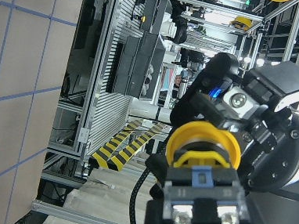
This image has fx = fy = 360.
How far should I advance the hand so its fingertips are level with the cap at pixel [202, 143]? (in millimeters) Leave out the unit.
32
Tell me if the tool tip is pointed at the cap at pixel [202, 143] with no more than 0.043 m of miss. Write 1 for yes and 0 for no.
1
